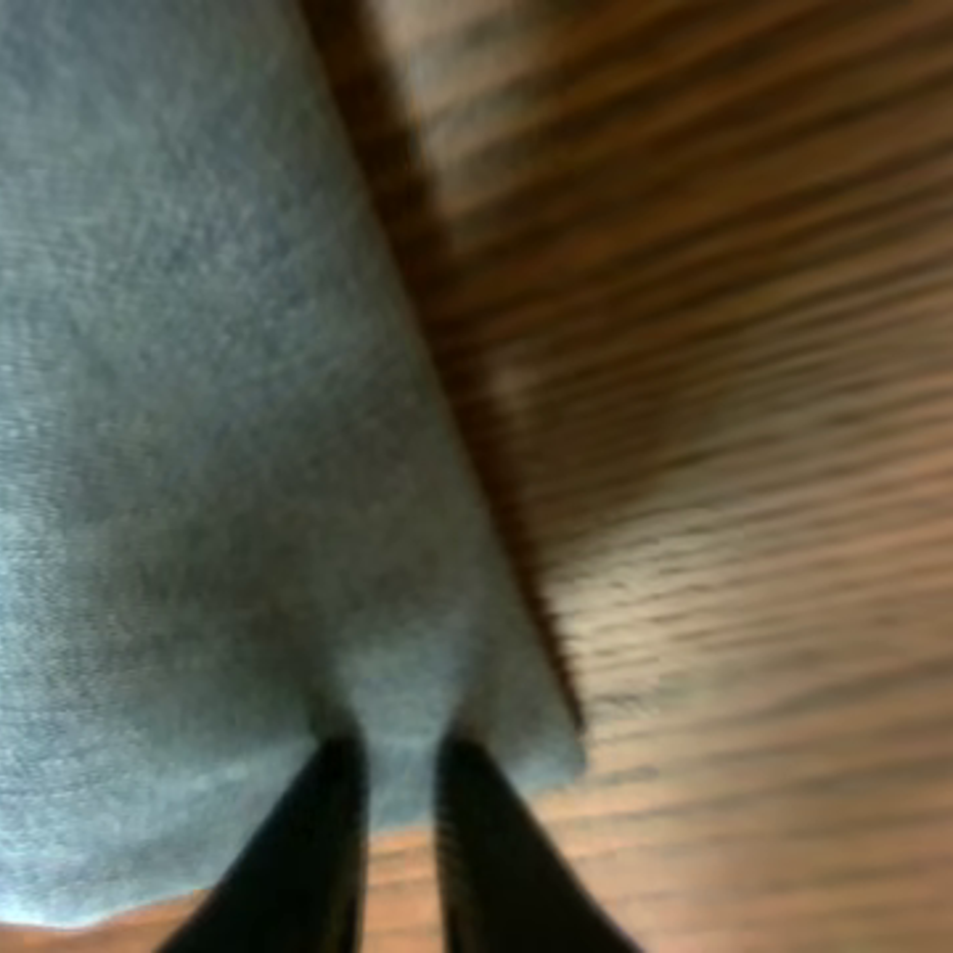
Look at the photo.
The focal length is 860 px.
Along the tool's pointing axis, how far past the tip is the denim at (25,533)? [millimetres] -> 7 millimetres
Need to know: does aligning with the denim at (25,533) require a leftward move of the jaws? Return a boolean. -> true
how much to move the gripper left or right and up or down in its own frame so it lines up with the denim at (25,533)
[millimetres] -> left by 39 millimetres, up by 28 millimetres
